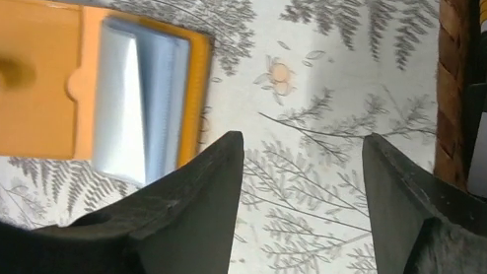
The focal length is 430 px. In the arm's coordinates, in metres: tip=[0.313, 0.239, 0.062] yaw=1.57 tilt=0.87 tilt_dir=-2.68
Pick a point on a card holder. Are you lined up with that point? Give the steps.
Card holder: pixel (80, 91)
Going straight down, the gripper lands at: (361, 116)
Error right in the picture: about -0.184 m
Error up in the picture: about 0.004 m
Picture right, in the arm's axes = (cos(yaw), sin(yaw)) = (cos(1.57), sin(1.57)) = (0.001, 1.000)
Picture up, in the arm's axes = (-sin(yaw), cos(yaw)) = (-1.000, 0.001)
Move = error right * picture right + error up * picture up = -0.184 * (0.001, 1.000) + 0.004 * (-1.000, 0.001) = (-0.004, -0.184) m
New position = tip + move = (0.313, 0.239) + (-0.004, -0.184) = (0.309, 0.055) m
Length of the move = sqrt((-0.004)^2 + (-0.184)^2) = 0.184 m
Lined up (within 0.02 m)? 0.184 >= 0.02, so no
